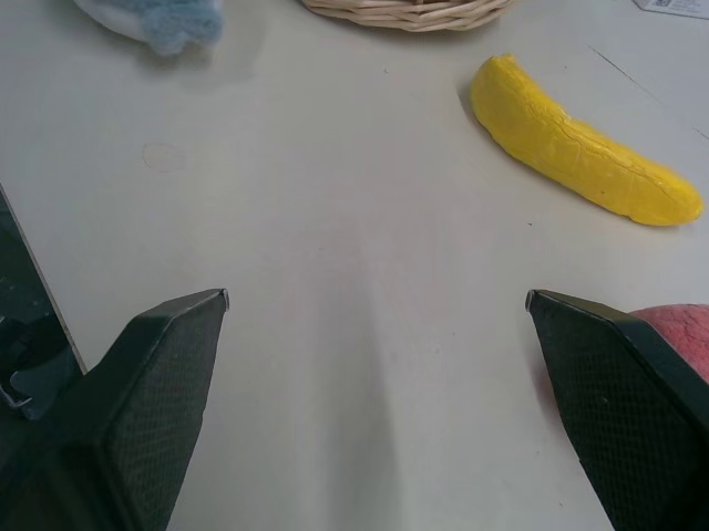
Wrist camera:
Query: Which is further off, the spot at pixel 544,259 or the spot at pixel 618,315?
Result: spot at pixel 544,259
Query: Estimate the distance between the camera and the banana located at 582,145. Report lengths in cm. Digits only.
Result: 23.3
Query: what's the real distance the banana located at 582,145 to the spot at pixel 295,506
Report lengths in cm. Digits only.
Result: 22.3
Query: Which one is deeper in the image, the spot at pixel 380,257 or the spot at pixel 295,506?
Result: spot at pixel 380,257
Query: Guess how far the spot at pixel 201,63 is from the lens. Report lengths in cm. Digits only.
Result: 24.9
Query: Where along the depth axis is the spot at pixel 612,174, counting from the camera? Report lengths in cm. Digits only.
Result: 23.9
Query: Camera distance of the spot at pixel 114,249? Report lengths in cm. Digits only.
Result: 18.1
Query: Give an estimate of the distance between the spot at pixel 618,315 and the spot at pixel 380,257. Report lengths in cm. Digits only.
Result: 13.4
